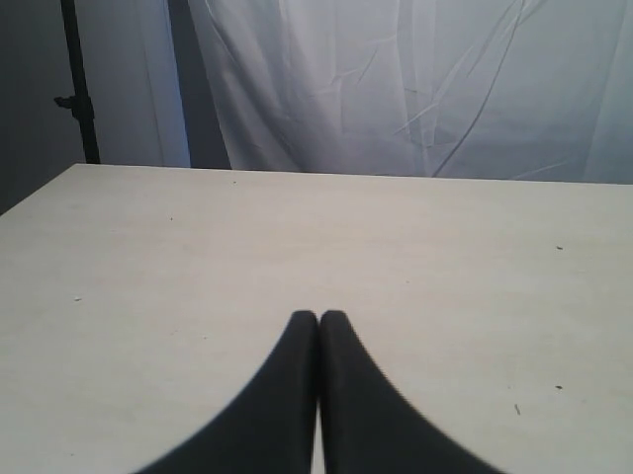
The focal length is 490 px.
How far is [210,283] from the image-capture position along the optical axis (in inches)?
18.06

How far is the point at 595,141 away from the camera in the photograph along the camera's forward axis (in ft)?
2.496

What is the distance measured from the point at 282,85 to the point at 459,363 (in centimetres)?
57.0

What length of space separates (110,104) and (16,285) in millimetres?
489

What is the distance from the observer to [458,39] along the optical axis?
0.713 m

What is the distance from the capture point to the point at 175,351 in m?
0.382

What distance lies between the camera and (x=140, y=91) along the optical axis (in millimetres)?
865

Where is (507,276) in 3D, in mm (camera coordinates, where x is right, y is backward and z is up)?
(185, -470, -59)

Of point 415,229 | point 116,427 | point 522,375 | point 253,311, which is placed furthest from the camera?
point 415,229

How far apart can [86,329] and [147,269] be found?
0.294 ft

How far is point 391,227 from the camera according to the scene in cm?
55.3

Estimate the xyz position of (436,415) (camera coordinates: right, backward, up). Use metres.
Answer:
(0.081, -0.329, -0.135)

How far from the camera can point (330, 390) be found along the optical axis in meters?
0.083

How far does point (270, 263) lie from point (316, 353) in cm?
39.8

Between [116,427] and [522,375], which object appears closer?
[116,427]

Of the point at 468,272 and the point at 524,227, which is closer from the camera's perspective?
the point at 468,272

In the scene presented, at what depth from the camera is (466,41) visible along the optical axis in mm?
714

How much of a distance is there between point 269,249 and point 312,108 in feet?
1.199

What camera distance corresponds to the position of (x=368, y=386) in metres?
0.082

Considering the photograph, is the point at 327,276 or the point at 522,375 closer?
the point at 522,375

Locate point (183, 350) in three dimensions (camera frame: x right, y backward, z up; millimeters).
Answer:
(-103, -382, -106)

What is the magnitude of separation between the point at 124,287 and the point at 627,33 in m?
0.727

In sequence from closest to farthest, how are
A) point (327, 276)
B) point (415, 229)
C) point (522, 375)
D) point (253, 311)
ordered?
point (522, 375), point (253, 311), point (327, 276), point (415, 229)
